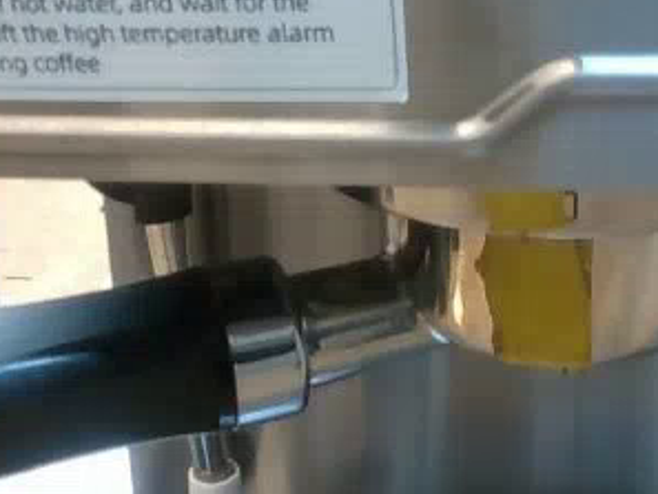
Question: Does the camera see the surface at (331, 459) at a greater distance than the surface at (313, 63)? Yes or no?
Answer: Yes.

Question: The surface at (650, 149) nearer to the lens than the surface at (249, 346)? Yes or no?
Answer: Yes.

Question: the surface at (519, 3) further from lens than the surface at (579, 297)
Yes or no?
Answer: No.

